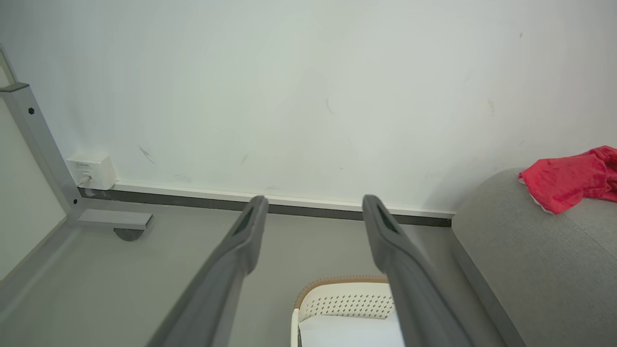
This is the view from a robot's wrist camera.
(1) Point [491, 247] or point [441, 231], farther from camera?
a: point [491, 247] b: point [441, 231]
Solution: b
(2) Out of point [570, 292] and point [167, 246], which one is the farther away?
a: point [167, 246] b: point [570, 292]
Solution: a
(3) What depth would a depth sensor at the camera report for point [99, 113]?
a: 57.2 centimetres b: 95.1 centimetres
Solution: a
(4) Estimate the real-world distance between point [99, 113] and point [570, 292].
a: 52.6 centimetres b: 106.4 centimetres
Solution: b
(5) Point [182, 85]: more than 90 centimetres from the lens or not?
a: Yes b: No
Solution: b
(6) Distance of point [495, 83] from the lens?
a: 39.5 centimetres b: 57.3 centimetres
Solution: b
(7) Could you tell me how far apart point [495, 83] and point [491, 247] really are?
a: 83.6 centimetres b: 40.7 centimetres
Solution: b
